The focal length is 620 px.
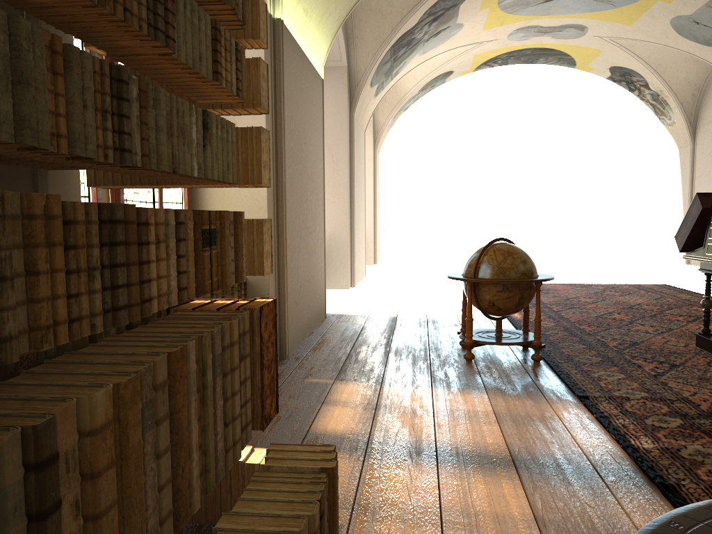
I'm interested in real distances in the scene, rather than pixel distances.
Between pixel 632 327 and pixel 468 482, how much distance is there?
6357 mm

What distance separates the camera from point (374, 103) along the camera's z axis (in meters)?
17.4

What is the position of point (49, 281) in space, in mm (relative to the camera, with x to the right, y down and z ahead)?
(-624, 4, 1252)

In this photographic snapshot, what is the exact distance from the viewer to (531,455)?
4376 millimetres

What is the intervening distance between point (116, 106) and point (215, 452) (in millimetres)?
1274

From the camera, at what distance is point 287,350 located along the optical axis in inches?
296

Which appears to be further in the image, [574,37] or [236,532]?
[574,37]

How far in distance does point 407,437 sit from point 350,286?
34.3ft

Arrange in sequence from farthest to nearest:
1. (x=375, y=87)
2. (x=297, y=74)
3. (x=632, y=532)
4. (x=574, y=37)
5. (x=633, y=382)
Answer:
1. (x=574, y=37)
2. (x=375, y=87)
3. (x=297, y=74)
4. (x=633, y=382)
5. (x=632, y=532)

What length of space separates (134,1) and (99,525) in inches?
51.7

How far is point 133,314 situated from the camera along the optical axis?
1.59 metres

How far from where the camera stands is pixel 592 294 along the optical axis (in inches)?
526

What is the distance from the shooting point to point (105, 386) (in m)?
1.51

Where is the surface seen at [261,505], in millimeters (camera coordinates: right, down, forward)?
(-370, 881, 2405)

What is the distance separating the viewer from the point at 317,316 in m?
9.72

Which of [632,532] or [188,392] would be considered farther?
[632,532]

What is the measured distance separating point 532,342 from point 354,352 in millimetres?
2176

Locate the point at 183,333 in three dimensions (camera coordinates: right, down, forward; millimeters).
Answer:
(-623, 196, 2232)

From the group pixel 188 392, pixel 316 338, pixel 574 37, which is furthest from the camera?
pixel 574 37

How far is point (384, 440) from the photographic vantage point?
4.69 meters

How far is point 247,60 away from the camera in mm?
2780

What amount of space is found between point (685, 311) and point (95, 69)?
1133 cm

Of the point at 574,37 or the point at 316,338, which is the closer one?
the point at 316,338
